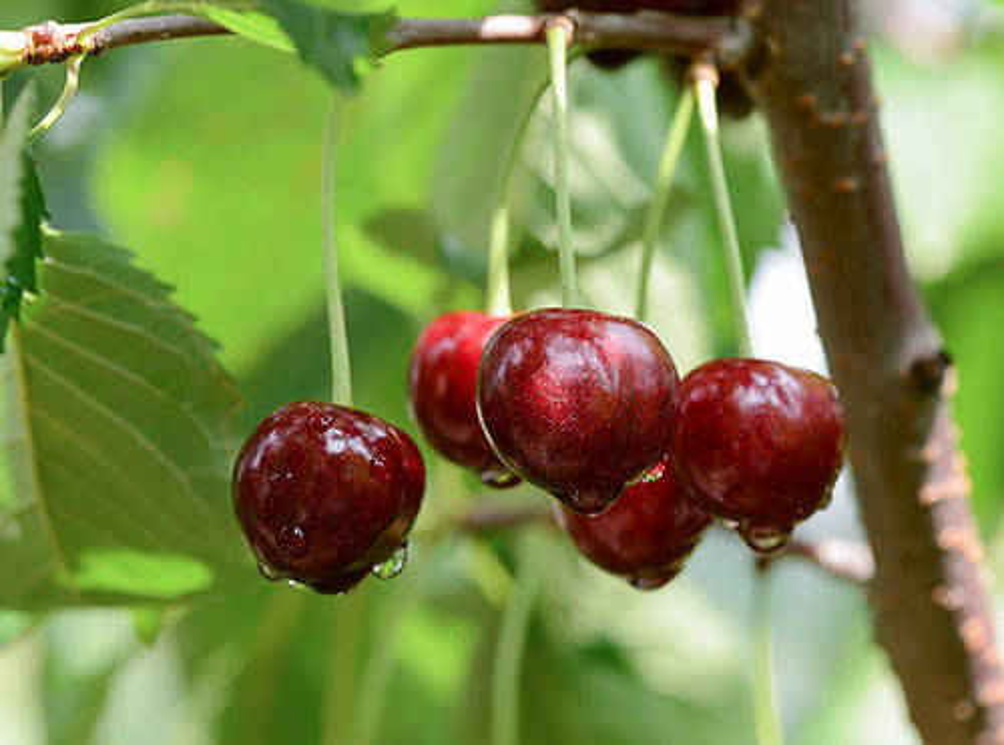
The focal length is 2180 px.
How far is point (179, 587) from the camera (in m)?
0.337
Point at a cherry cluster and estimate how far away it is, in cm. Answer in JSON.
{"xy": [627, 434], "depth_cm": 25.0}
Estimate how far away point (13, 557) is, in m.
0.333
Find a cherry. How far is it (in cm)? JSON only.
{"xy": [577, 402], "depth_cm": 25.0}
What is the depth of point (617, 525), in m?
0.283
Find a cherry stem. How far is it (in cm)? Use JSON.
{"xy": [330, 258], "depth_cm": 27.1}
